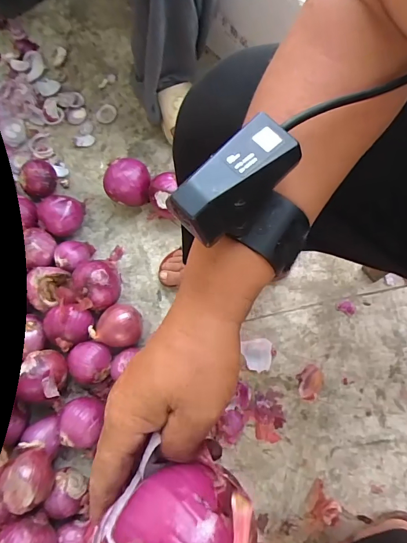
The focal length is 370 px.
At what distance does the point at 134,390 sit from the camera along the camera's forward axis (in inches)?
7.80

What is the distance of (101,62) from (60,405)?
2.474 ft

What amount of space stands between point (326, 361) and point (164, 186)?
1.447ft

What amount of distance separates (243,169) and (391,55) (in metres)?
0.121

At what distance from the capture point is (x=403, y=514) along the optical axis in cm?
59.0

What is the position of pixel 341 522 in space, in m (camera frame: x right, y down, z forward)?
(0.225, 0.410, 0.602)

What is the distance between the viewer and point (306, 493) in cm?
62.2

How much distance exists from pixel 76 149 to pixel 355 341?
69.6cm

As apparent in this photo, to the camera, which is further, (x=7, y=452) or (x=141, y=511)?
(x=7, y=452)

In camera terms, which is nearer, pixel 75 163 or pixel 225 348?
pixel 225 348

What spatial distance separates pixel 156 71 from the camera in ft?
2.318

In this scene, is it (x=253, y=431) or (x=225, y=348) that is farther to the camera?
(x=253, y=431)

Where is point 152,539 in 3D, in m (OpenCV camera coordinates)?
(-0.024, 0.124, 0.171)

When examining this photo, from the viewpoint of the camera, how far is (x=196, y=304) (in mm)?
206

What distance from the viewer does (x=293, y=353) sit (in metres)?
0.684

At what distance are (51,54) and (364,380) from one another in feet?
3.191

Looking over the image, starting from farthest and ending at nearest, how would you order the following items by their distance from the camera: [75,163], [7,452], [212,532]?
1. [75,163]
2. [7,452]
3. [212,532]

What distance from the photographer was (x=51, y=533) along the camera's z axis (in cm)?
55.5

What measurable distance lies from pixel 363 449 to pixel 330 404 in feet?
0.291

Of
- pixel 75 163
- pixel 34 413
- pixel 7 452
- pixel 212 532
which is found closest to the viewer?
pixel 212 532

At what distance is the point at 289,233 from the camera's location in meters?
0.212

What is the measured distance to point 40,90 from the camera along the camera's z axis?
0.850 meters

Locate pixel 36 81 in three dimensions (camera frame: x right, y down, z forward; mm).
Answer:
(-386, -438, 849)
